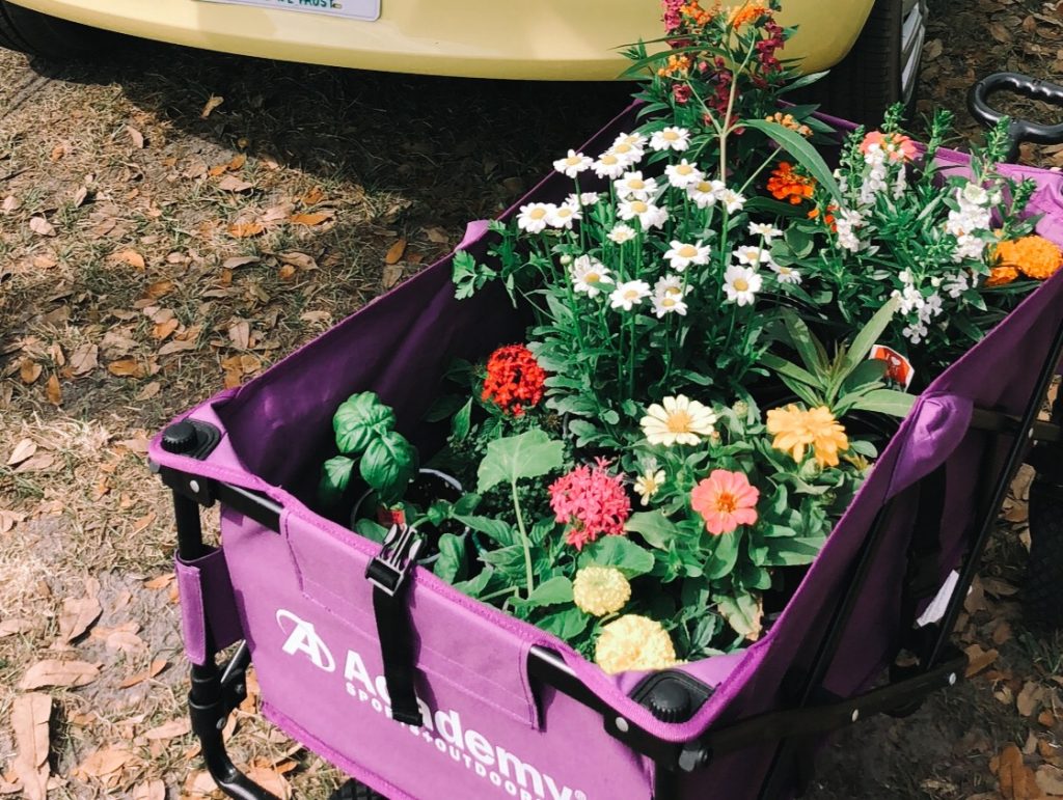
(1) In three-dimensional space, how far apart are the black plastic buckle at pixel (x=394, y=559) and the green leaf at pixel (x=799, y=153)?
Solution: ~53 centimetres
(2) Estimate depth: the spot at pixel (x=785, y=530).
Solution: ~137 centimetres
(3) What distance is the green leaf at pixel (x=799, y=153) from the camera at?
Solution: ~149 centimetres
(4) Which is the more faraway one, the black plastic buckle at pixel (x=394, y=559) or the spot at pixel (x=172, y=668)?
Solution: The spot at pixel (x=172, y=668)
